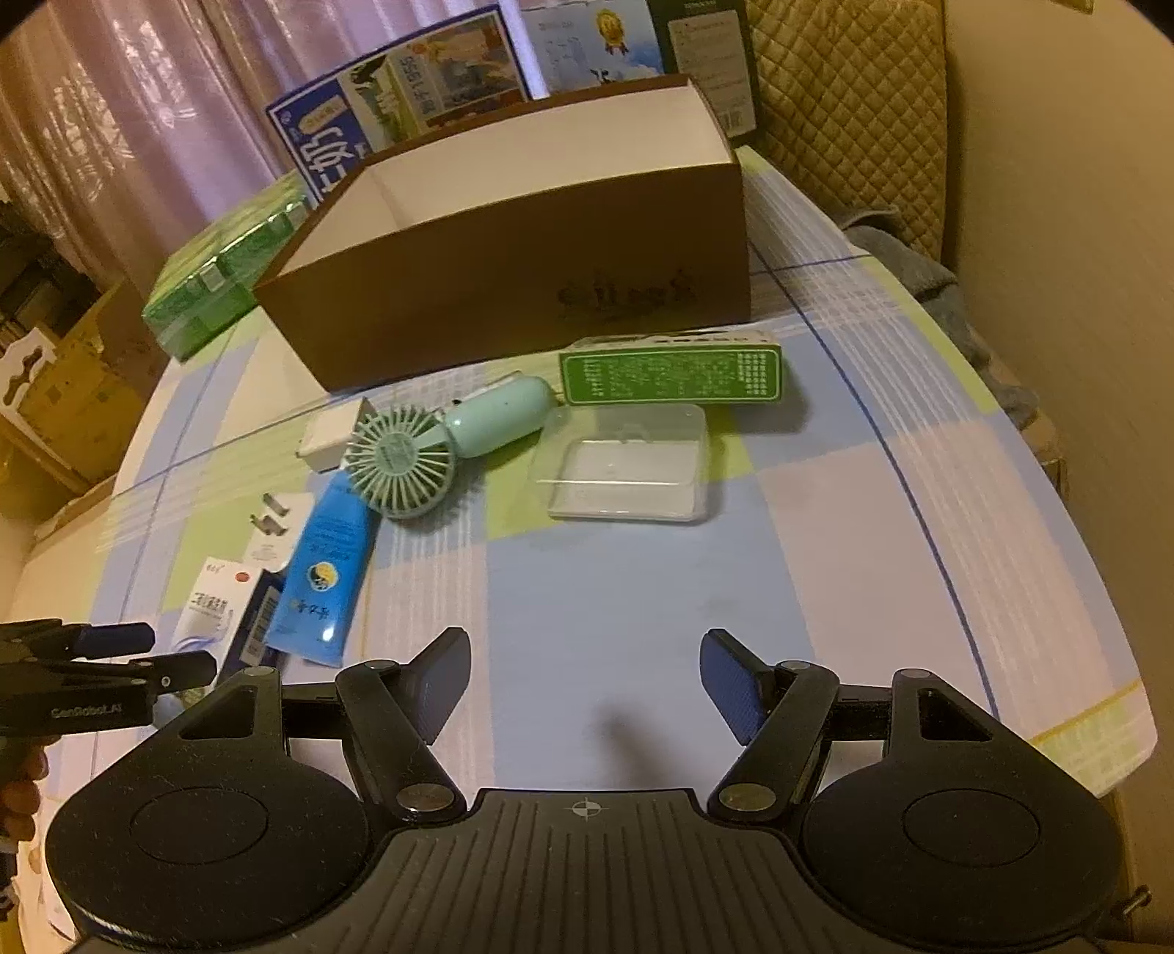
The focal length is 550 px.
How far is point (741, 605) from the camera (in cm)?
23.9
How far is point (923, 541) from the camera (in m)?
0.229
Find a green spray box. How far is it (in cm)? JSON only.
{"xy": [695, 365], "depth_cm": 26.5}
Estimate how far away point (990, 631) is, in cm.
19.5
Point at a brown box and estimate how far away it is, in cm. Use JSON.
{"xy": [560, 220], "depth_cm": 28.5}
